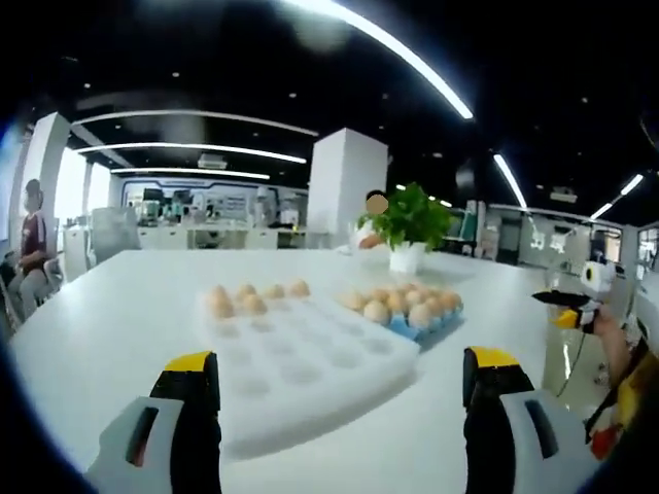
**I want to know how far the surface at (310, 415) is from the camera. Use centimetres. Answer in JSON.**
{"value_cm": 15.9}

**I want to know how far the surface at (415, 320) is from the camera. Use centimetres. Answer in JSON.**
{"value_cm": 31.7}

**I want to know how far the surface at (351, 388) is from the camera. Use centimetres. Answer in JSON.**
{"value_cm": 19.2}

